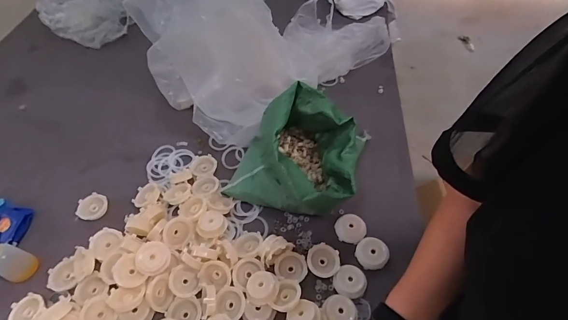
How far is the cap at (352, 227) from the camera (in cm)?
59.4
